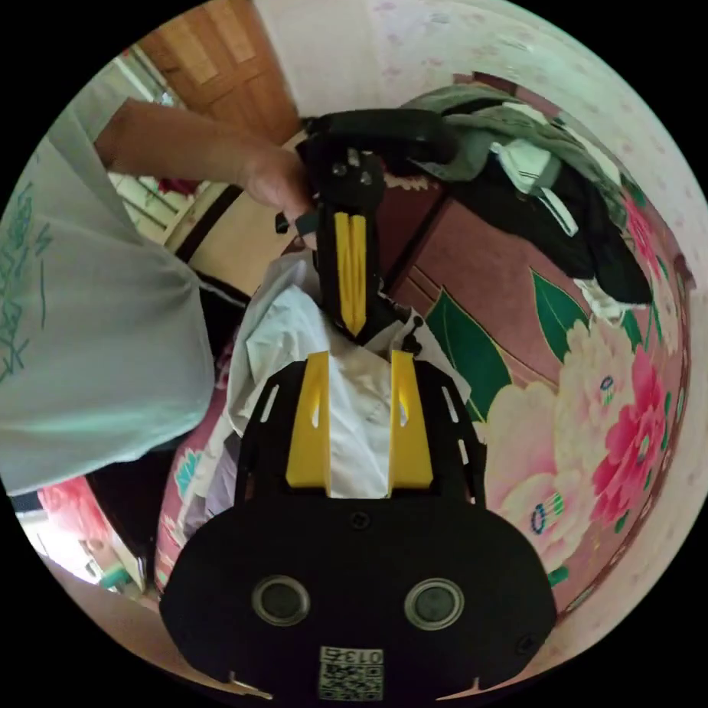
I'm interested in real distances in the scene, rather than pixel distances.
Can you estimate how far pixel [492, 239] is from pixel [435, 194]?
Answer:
Close to 167 millimeters.
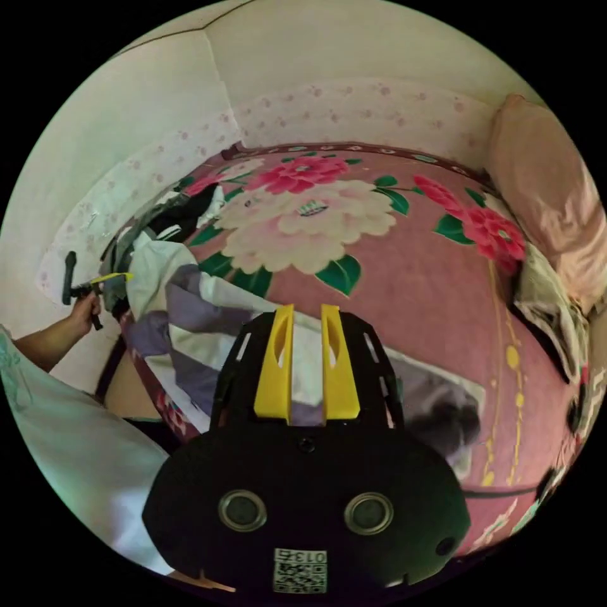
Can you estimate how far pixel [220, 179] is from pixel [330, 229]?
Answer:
Close to 1372 millimeters.
